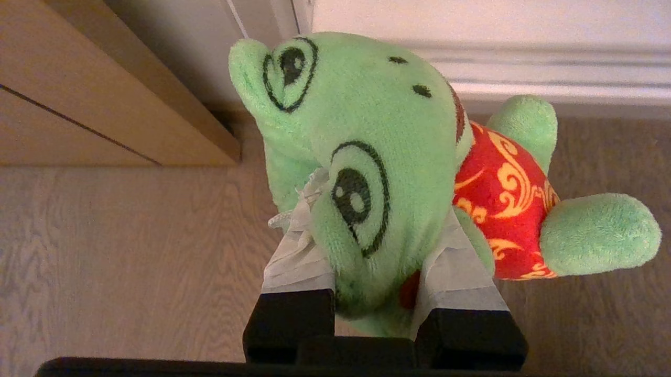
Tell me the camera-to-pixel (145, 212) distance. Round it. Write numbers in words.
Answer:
sixty-six centimetres
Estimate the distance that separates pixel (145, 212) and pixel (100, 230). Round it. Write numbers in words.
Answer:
ten centimetres
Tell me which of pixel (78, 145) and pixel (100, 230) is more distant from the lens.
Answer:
pixel (100, 230)
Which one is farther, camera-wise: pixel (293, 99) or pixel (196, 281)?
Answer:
pixel (196, 281)
